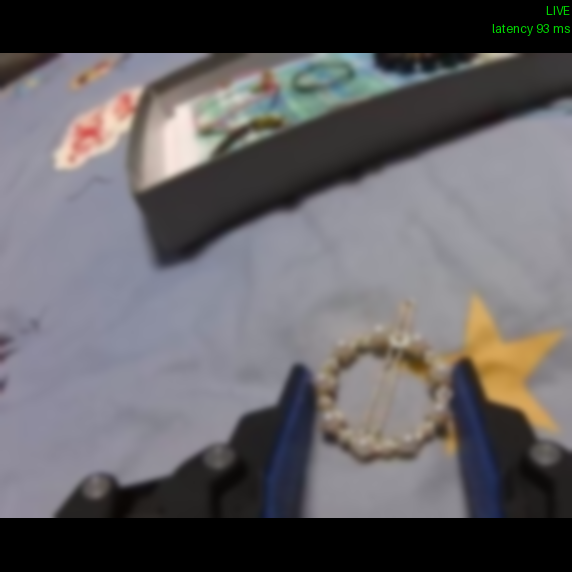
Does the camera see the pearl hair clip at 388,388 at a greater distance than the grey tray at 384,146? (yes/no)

no

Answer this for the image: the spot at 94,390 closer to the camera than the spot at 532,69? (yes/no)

yes

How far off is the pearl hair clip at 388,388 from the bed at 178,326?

about 8.4 cm

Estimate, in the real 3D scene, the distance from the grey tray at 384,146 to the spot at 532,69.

about 9.6 cm

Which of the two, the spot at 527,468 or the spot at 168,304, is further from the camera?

the spot at 168,304

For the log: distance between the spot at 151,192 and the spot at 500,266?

about 14.3 cm

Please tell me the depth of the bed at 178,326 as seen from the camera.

about 16.0 cm

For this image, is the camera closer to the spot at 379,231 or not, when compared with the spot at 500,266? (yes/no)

no

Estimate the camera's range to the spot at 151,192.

about 17.5 cm

